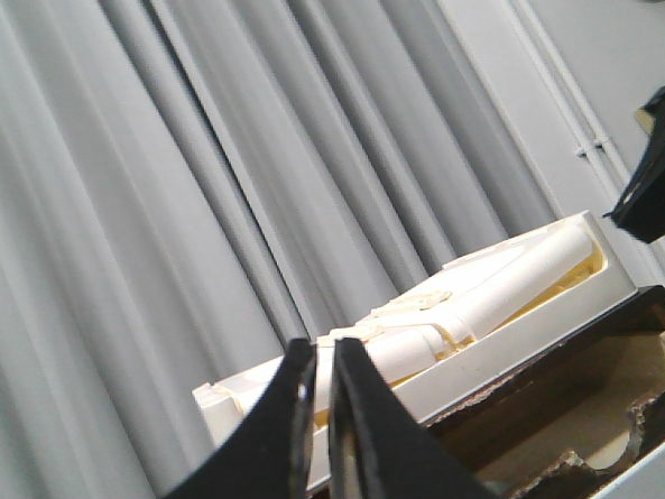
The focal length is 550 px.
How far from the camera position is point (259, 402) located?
8.6 centimetres

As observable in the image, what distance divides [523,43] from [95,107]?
92.6cm

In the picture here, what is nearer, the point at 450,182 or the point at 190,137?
the point at 190,137

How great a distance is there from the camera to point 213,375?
877 millimetres

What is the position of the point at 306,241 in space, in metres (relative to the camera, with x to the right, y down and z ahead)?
(-0.045, -0.014, 0.971)

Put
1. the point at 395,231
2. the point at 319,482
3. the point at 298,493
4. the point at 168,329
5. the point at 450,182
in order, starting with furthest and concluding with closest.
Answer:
the point at 450,182 → the point at 395,231 → the point at 168,329 → the point at 319,482 → the point at 298,493

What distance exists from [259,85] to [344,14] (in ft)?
1.024

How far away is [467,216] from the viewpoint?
111.6cm

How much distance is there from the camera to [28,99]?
0.867 metres

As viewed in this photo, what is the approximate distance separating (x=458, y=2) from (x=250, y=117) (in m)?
0.601

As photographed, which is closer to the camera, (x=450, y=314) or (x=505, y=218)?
(x=450, y=314)

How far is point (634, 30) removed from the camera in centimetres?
133.0

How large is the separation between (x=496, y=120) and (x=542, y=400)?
0.852 metres

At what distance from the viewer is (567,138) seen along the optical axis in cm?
122.3

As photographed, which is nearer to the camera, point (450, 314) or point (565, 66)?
point (450, 314)

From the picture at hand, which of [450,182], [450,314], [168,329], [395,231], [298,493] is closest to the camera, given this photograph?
[298,493]

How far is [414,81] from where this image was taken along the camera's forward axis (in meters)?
1.155

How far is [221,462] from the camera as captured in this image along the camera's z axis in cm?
7.1

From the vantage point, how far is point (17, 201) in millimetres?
843

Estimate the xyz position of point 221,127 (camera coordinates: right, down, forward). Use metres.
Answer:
(-0.190, -0.209, 0.934)

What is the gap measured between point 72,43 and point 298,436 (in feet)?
3.318

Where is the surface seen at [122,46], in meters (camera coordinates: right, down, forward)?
(-0.368, -0.356, 0.953)

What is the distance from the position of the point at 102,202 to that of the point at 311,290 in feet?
1.183
